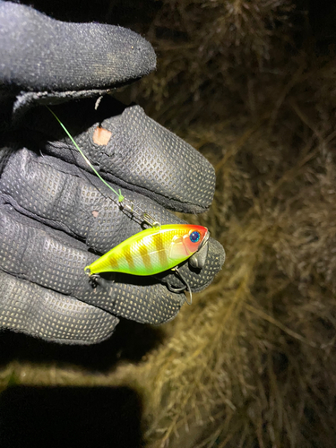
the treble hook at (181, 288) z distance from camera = 15.6 cm.
